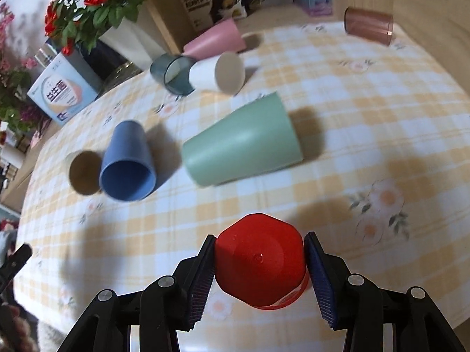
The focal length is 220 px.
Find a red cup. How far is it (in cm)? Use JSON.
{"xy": [262, 260], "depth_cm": 9.5}
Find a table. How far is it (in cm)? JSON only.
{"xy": [385, 125], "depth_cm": 22.2}
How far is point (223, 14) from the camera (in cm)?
48.9
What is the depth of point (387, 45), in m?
0.29
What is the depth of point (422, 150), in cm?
19.7
